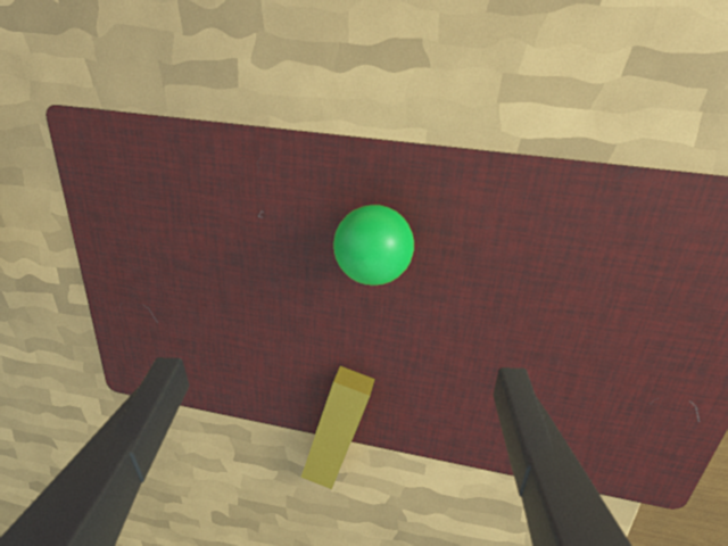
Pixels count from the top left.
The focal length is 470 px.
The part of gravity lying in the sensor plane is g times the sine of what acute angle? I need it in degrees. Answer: 28
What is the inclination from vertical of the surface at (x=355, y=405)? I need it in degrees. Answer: 90
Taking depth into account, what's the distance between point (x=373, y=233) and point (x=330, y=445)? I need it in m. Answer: 0.161
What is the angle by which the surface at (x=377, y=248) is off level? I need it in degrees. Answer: 23
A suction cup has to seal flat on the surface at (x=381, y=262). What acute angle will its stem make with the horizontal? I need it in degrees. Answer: 68
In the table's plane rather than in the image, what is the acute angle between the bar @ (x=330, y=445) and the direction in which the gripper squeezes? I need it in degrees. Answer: 74
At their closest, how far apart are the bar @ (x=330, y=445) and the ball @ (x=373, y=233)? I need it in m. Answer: 0.076
